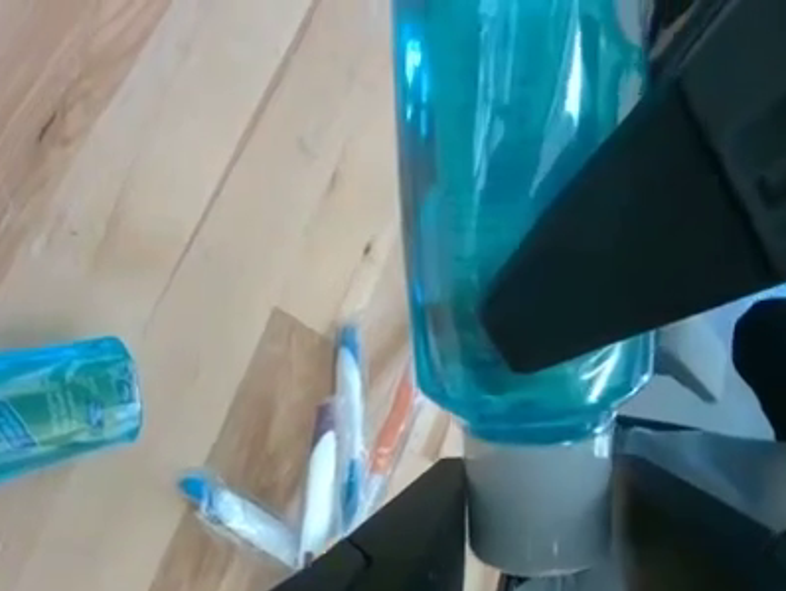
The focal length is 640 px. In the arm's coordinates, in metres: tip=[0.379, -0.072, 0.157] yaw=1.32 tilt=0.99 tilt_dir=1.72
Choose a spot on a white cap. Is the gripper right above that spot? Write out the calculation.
White cap: at (538, 485)
Going straight down, the gripper lands at: (127, 421)
Offset right in the picture ≈ -0.013 m (as if seen from straight overhead; perspective puts the point's pixel right of the landing spot)
Offset up in the picture ≈ 0.001 m
Picture right, in the arm's axes = (cos(yaw), sin(yaw)) = (cos(1.32), sin(1.32)) = (0.248, 0.969)
Picture up, in the arm's axes = (-sin(yaw), cos(yaw)) = (-0.969, 0.248)
Move = offset right * picture right + offset up * picture up = -0.013 * (0.248, 0.969) + 0.001 * (-0.969, 0.248) = (-0.004, -0.012) m
New position = tip + move = (0.379, -0.072) + (-0.004, -0.012) = (0.375, -0.084) m
Length of the move = sqrt((-0.004)^2 + (-0.012)^2) = 0.013 m
Lined up (within 0.02 m)? 0.013 < 0.02, so yes
